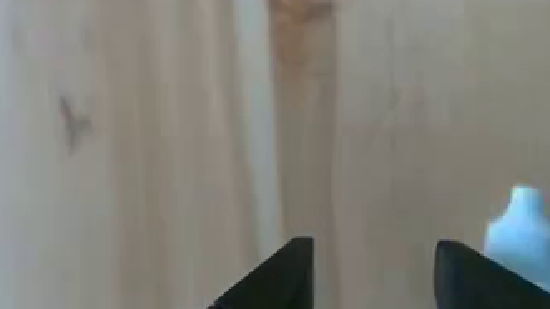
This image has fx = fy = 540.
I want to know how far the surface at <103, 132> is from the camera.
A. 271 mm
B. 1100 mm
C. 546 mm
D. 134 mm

D

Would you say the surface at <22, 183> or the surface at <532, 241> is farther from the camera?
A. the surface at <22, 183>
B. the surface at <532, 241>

A

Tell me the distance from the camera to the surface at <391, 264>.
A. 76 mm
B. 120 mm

B

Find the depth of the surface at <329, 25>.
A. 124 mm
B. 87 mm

A

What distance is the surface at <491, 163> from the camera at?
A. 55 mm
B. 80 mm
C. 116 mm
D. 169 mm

C

